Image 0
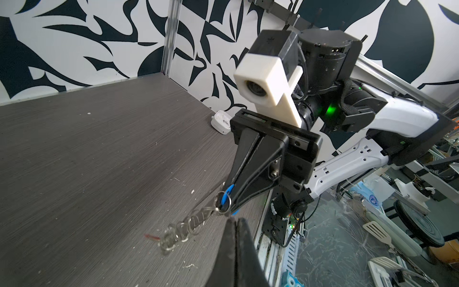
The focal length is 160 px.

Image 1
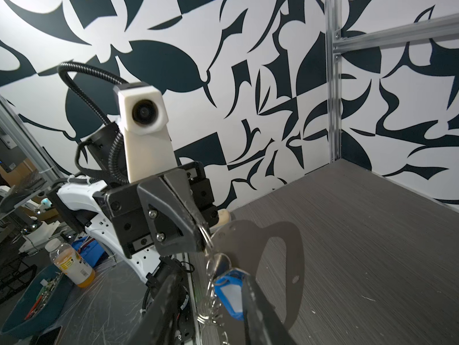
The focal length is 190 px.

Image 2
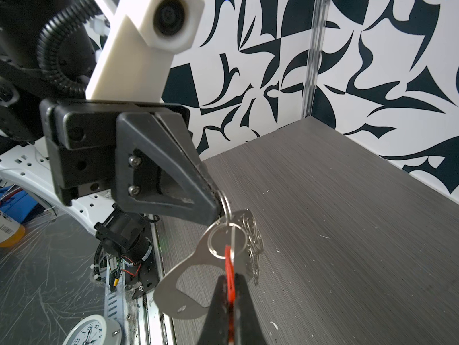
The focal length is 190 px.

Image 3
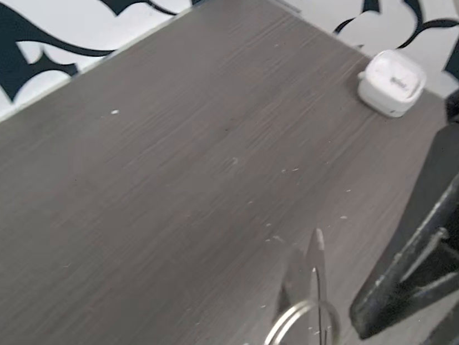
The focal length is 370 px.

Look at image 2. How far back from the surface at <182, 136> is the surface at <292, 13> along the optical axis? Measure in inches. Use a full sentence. The difference in camera distance, the surface at <292, 13> minus the surface at <182, 136>, is 20.0 inches.
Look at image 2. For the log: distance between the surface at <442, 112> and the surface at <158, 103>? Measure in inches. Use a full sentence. A string stretched from the surface at <442, 112> to the surface at <158, 103> would measure 26.3 inches.
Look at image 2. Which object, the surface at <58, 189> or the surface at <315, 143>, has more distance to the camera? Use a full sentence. In terms of distance to the camera, between the surface at <58, 189> and the surface at <315, 143> the larger belongs to the surface at <315, 143>.
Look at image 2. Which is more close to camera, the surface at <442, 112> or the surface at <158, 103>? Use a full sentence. Between the surface at <442, 112> and the surface at <158, 103>, the lens is nearest to the surface at <158, 103>.
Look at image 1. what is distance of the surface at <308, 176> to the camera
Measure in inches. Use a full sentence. The camera is separated from the surface at <308, 176> by 32.8 inches.
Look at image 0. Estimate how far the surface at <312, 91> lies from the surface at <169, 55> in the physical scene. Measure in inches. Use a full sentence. The vector from the surface at <169, 55> to the surface at <312, 91> has a length of 32.3 inches.
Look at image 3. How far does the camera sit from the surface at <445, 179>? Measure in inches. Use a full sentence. The camera is separated from the surface at <445, 179> by 4.9 inches.
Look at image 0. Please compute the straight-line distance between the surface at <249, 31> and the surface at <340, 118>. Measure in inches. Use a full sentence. The straight-line distance between the surface at <249, 31> and the surface at <340, 118> is 22.1 inches.
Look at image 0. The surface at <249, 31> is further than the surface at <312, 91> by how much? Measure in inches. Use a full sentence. The difference in camera distance, the surface at <249, 31> minus the surface at <312, 91>, is 17.3 inches.
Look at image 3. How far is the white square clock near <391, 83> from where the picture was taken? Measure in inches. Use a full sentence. The depth of the white square clock near <391, 83> is 22.8 inches.
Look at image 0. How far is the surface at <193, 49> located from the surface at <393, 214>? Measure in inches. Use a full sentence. The actual distance between the surface at <193, 49> and the surface at <393, 214> is close to 71.5 inches.
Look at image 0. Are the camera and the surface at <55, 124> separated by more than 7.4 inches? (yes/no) yes
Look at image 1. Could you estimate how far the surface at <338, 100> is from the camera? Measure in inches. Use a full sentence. The surface at <338, 100> has a depth from the camera of 31.3 inches.
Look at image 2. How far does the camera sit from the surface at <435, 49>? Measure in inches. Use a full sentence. From where the picture was taken, the surface at <435, 49> is about 17.6 inches away.
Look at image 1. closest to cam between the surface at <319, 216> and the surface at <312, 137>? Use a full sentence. Depth-wise, of the surface at <319, 216> and the surface at <312, 137>, the nearer is the surface at <319, 216>.
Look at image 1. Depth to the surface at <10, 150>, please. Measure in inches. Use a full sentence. By my estimate, the surface at <10, 150> is 21.0 inches from the camera.
